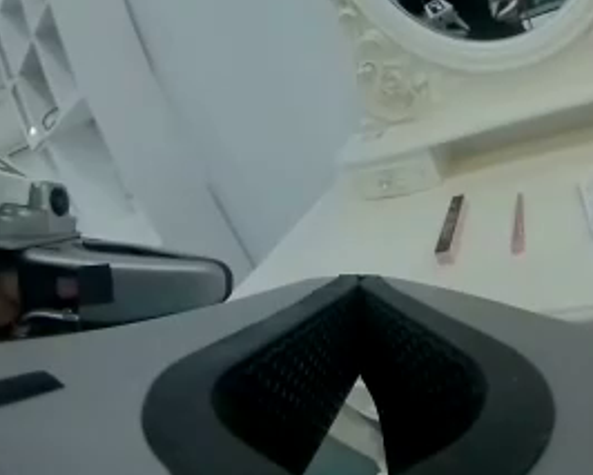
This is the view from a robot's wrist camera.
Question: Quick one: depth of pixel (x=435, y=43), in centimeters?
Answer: ~48.8 cm

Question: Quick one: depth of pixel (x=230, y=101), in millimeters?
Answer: ~921 mm

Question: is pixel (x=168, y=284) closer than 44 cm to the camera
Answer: Yes

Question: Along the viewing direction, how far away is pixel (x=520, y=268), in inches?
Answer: ~12.7 in

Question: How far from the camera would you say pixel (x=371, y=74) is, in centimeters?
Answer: ~59.9 cm

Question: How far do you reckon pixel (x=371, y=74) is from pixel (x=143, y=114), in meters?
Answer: ~0.768 m

